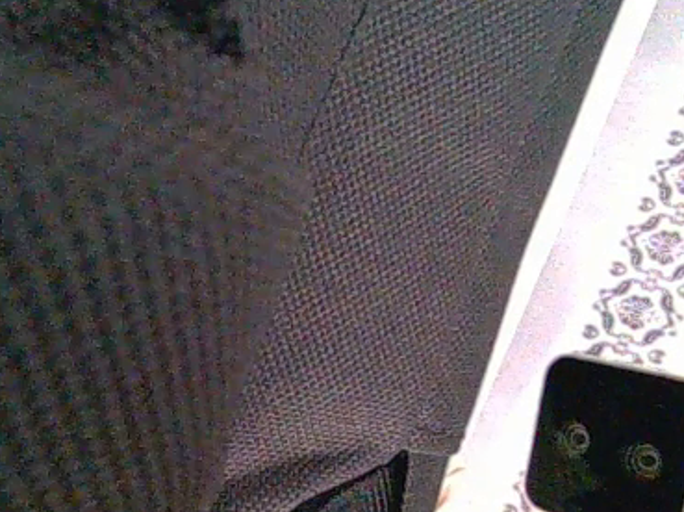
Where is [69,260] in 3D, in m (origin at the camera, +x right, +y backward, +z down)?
(-0.019, -0.049, 0.000)

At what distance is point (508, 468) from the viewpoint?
68.6 centimetres

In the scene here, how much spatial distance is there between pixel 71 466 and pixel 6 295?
0.015m

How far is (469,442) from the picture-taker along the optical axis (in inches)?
27.68

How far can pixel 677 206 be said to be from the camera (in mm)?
668

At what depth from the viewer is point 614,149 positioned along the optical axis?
2.279ft

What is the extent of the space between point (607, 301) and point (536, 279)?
63 mm

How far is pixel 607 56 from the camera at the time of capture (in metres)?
0.570

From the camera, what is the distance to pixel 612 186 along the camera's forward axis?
0.691m

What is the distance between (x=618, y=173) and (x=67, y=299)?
2.282 feet

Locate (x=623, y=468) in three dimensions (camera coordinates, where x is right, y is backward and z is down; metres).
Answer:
(0.066, -0.178, 0.050)

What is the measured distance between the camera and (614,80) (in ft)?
1.995

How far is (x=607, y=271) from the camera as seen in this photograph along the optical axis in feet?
2.237

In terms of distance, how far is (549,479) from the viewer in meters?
0.190

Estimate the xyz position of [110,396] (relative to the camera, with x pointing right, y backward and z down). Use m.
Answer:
(-0.018, -0.054, 0.011)
